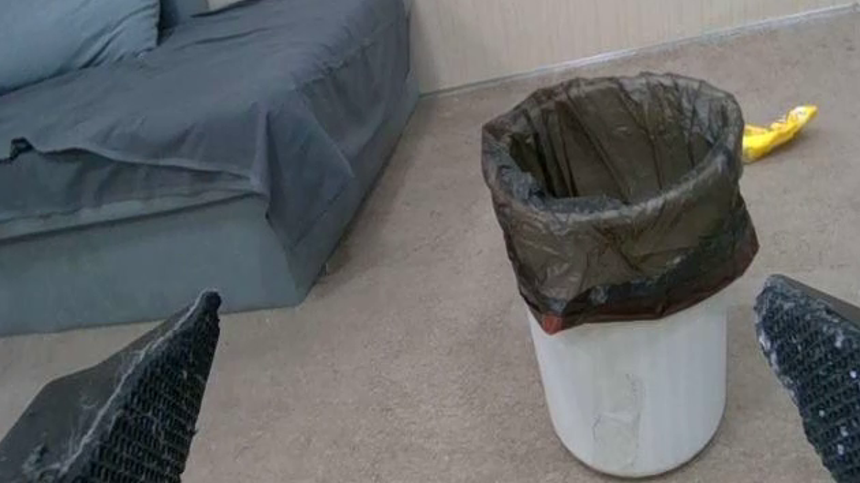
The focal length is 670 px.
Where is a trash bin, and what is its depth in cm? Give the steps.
Position in the image: (632, 381)
Edge pixels: (519, 289), (749, 261)
Apparent span = √((749 - 519)² + (289 - 261)²) = 232 px
Actual span ≈ 21.2 cm
Distance from the camera = focal length · actual span / apparent span = 670 · 21.2 / 232 = 61.2 cm
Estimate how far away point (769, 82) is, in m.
1.296
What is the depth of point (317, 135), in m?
1.060
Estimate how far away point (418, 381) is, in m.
0.909
